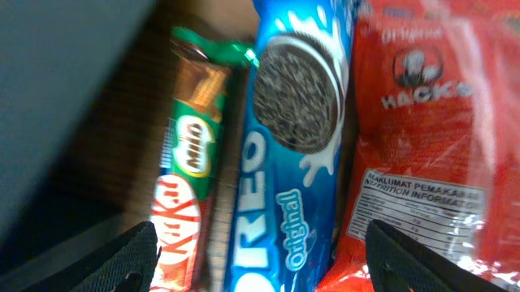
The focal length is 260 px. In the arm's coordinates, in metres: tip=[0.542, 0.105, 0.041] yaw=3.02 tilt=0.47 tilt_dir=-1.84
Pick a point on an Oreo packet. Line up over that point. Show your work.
Oreo packet: pixel (280, 238)
Going straight down, the gripper lands at: (255, 232)
Error right in the image ≈ 0.010 m
Error up in the image ≈ -0.002 m
Image right, in the arm's axes = (cos(yaw), sin(yaw)) = (cos(3.02), sin(3.02)) = (-0.993, 0.121)
Image up, in the arm's axes = (-sin(yaw), cos(yaw)) = (-0.121, -0.993)
Move = error right · image right + error up · image up = 0.010 · (-0.993, 0.121) + (-0.002) · (-0.121, -0.993) = (-0.010, 0.003) m
New position = tip + move = (0.542, 0.105) + (-0.010, 0.003) = (0.532, 0.108) m
Distance to move = √((-0.010)² + 0.003²) = 0.010 m
Already lined up (within 0.02 m)? 0.010 < 0.02, so yes
